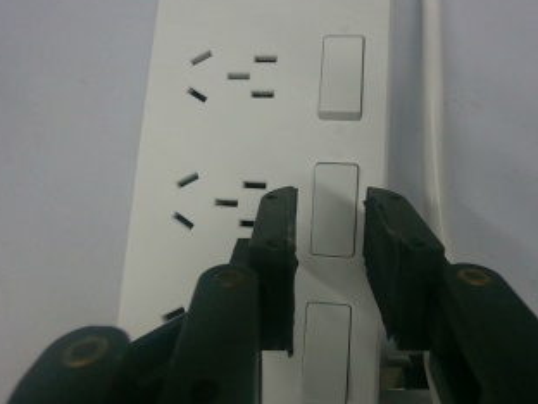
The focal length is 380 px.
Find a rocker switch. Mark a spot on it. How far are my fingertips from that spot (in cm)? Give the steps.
Where the fingertips would meet: at (327, 218), depth ≈ 11.2 cm
Rocker switch: at (335, 208), depth ≈ 11.8 cm
Forward = object depth - fingertip depth = 11.8 - 11.2 = 0.6 cm
Right of the fingertips ≈ 0.3 cm
Down from the fingertips ≈ -0.3 cm
Total distance = sqrt(forward^2 + right^2 + down^2) = sqrt(0.6^2 + 0.3^2 + (-0.3)^2) = 0.7 cm
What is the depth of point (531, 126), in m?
0.137
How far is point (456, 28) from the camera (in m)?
0.146
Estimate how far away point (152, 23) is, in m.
0.166
